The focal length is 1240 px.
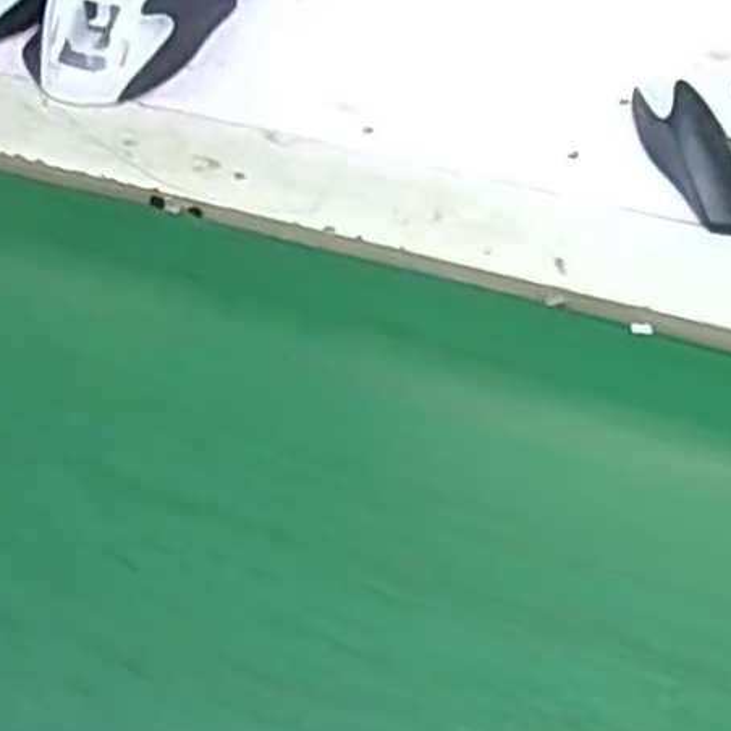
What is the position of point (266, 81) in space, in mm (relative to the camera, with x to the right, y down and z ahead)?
(-43, -123, 530)

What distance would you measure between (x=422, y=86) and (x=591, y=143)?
7.7 cm

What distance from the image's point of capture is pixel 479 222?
0.475m

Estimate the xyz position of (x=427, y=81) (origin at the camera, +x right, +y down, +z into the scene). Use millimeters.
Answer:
(27, -123, 531)

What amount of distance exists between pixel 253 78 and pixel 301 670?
274mm

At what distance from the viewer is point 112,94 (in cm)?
52.7

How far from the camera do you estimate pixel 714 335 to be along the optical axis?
1.446ft

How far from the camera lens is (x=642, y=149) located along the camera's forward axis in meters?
0.501

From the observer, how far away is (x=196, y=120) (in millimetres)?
519

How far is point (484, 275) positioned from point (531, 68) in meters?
0.126

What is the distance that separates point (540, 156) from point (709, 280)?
9.0 cm

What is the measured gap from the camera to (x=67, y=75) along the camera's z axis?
0.528m

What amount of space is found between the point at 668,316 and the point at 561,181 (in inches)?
3.01

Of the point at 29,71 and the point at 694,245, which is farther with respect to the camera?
the point at 29,71

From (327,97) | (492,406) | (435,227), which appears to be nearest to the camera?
(492,406)

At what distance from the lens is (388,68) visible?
0.537 meters

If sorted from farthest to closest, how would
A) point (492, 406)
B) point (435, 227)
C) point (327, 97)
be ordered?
point (327, 97), point (435, 227), point (492, 406)

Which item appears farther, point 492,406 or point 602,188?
point 602,188

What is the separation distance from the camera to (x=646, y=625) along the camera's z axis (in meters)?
0.376

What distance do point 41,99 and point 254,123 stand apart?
0.321 ft

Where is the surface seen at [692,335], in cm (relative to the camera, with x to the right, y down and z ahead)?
(11.6, -1.1, 44.2)

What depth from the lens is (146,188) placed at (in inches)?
19.35
